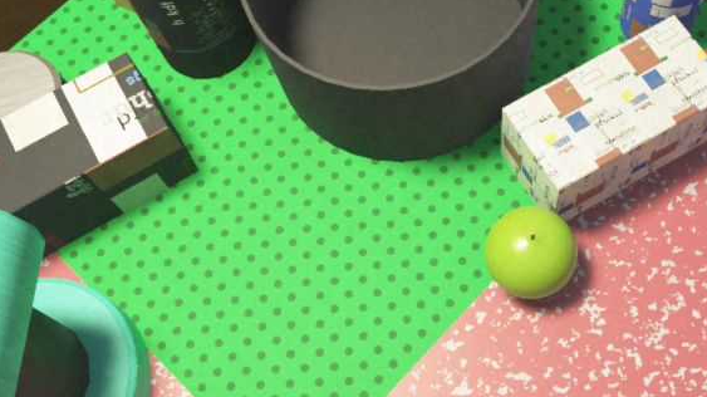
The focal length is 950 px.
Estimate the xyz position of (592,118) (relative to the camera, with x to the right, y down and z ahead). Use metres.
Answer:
(0.152, -0.051, 0.599)

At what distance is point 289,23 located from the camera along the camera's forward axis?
73.5 centimetres

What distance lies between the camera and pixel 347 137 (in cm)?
66.2

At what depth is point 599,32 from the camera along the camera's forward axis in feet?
2.303

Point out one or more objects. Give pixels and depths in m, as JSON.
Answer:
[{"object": "box", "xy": [77, 155], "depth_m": 0.636}]

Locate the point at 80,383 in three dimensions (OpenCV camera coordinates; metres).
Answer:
(-0.168, 0.114, 0.607)

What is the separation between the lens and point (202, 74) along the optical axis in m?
0.724

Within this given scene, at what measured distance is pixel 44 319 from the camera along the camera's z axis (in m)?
0.580

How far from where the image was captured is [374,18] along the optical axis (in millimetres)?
727

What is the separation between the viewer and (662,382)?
603 millimetres

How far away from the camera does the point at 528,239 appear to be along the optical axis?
592 millimetres

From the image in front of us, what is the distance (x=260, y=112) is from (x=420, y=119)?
14.7cm

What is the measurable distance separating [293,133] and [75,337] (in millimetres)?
206
